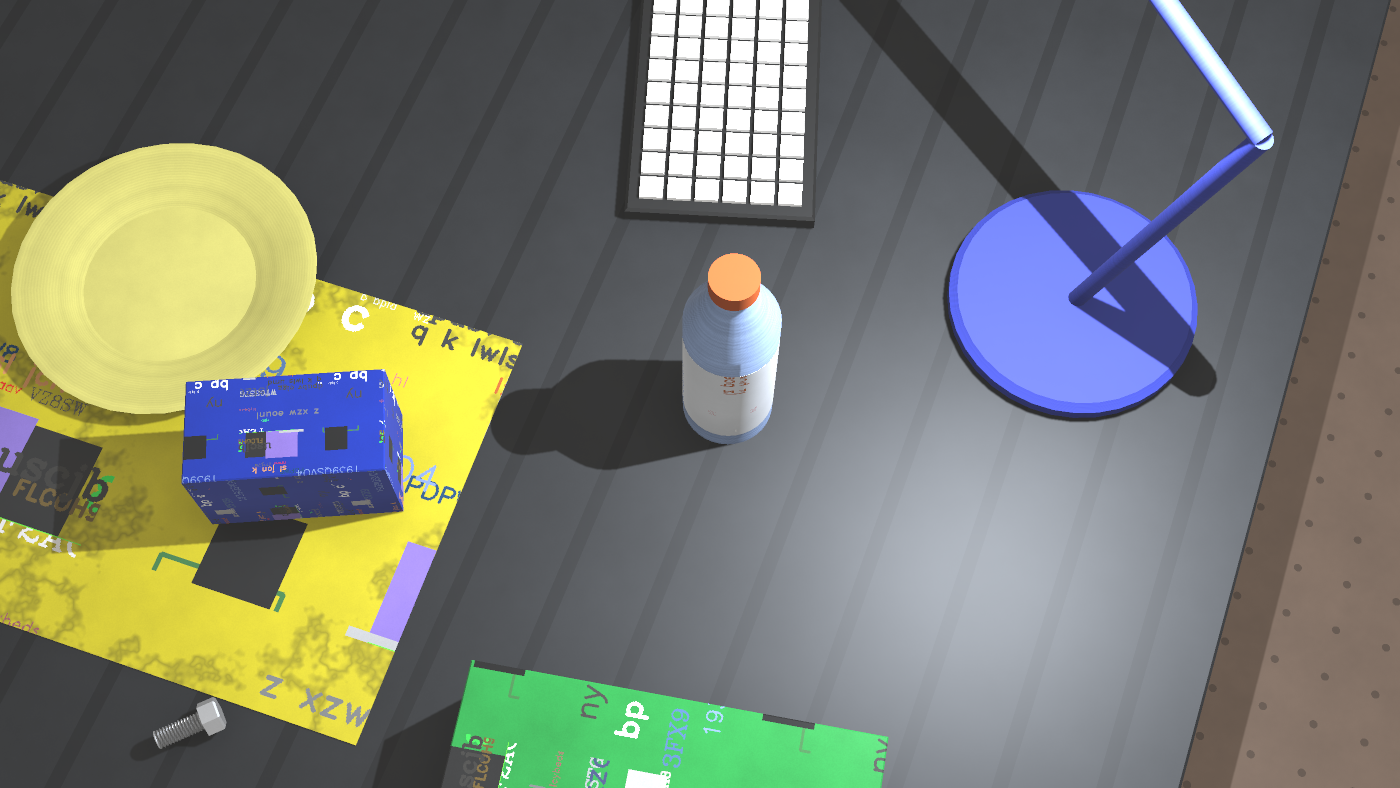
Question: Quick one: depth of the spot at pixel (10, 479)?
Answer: 113.2 cm

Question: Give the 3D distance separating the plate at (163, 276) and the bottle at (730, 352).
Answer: 41.6 cm

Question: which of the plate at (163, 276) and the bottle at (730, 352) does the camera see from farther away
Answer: the plate

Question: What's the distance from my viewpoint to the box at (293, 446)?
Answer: 106.0 cm

